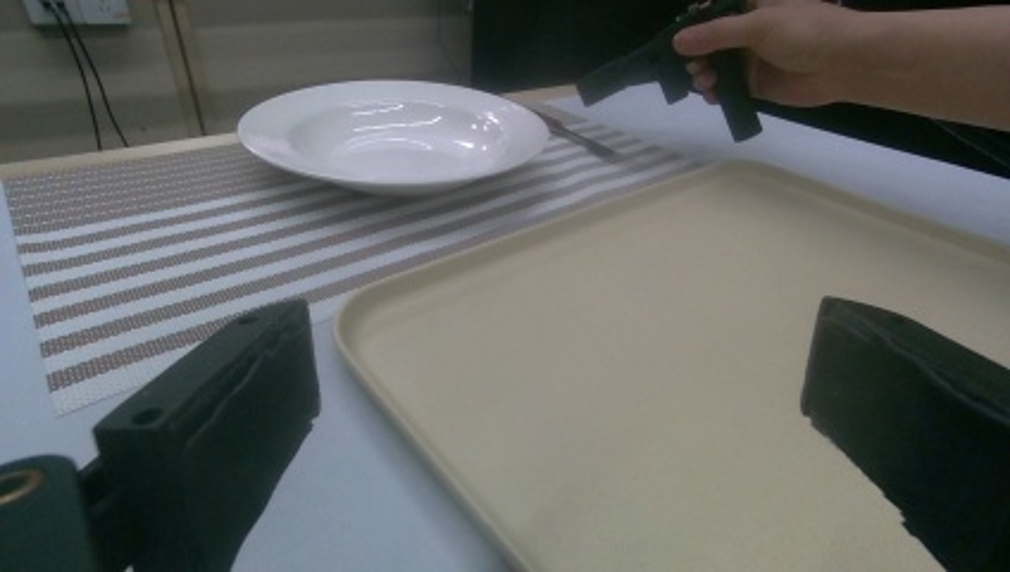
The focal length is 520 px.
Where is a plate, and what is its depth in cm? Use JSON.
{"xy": [391, 137], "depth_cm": 41.7}
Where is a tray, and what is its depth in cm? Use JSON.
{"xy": [580, 358], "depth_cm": 22.8}
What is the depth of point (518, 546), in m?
0.15
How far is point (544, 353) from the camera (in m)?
0.23
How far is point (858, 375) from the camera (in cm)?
7.4
